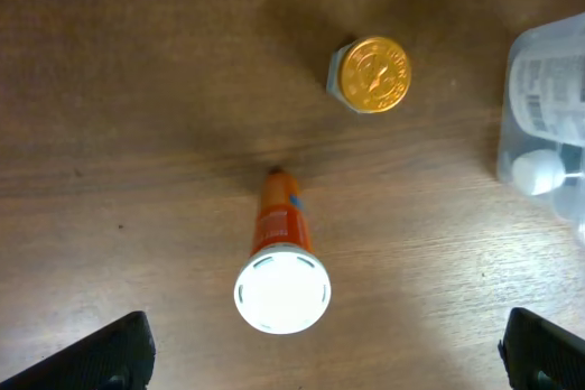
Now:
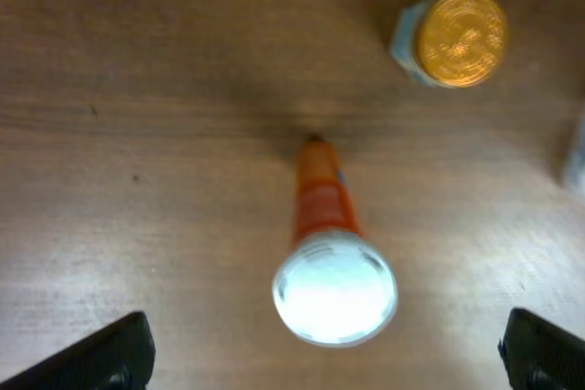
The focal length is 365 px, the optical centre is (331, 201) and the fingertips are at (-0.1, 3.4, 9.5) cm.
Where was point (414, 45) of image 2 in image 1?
[339, 84]
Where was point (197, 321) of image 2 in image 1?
[193, 349]
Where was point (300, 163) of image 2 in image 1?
[263, 193]
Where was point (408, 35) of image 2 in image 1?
[335, 76]
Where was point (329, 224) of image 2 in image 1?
[276, 241]
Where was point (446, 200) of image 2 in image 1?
[398, 207]
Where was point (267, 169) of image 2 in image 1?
[236, 203]
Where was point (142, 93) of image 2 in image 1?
[119, 153]
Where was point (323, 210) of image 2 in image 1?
[272, 230]
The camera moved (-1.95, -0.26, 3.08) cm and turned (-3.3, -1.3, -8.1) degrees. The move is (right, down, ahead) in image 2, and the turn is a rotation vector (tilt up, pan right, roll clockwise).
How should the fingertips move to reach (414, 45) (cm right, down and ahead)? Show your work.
Same point in image 1: (339, 84)
Lens distortion: small
Corrected for the turn = (339, 84) rotated by (3.3, 1.3, 8.1) degrees = (366, 63)
Disparity in x = 366 − 414 = -48 px
Pixels from centre = 366 − 331 = 35 px
Depth = (focal length × move right − pixels from centre × move ahead) / disparity = (365 × (-1.95) − 35 × 3.08) / (-48) = (-711.75 − 107.8) / (-48) = -819.55 / (-48) = 17.1 cm
Right of the camera = (x − centre x) × depth / focal length = (414 − 331) × 17.1 / 365 = 3.9 cm
Down from the camera = (y − centre y) × depth / focal length = (45 − 201) × 17.1 / 365 = -7.3 cm
Offset = (right, down, depth) − fingertips = (3.9, -7.3, 17.1) − (-0.1, 3.4, 9.5) = (4.0, -10.7, 7.6) cm
Would closing now pinch that exact spot? no
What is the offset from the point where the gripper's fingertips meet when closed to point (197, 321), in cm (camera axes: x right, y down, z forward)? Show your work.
Same point in image 1: (193, 349)
Lens distortion: small, but the point shifts too little to triangulate reliably
Depth ≈ 26.5 cm
Right of the camera = (x − centre x) × depth / focal length = (197 − 331) × 26.5 / 365 = -9.7 cm
Down from the camera = (y − centre y) × depth / focal length = (321 − 201) × 26.5 / 365 = 8.7 cm
Offset = (right, down, depth) − fingertips = (-9.7, 8.7, 26.5) − (-0.1, 3.4, 9.5) = (-9.6, 5.3, 17.0) cm
Would closing now pinch that exact spot? no
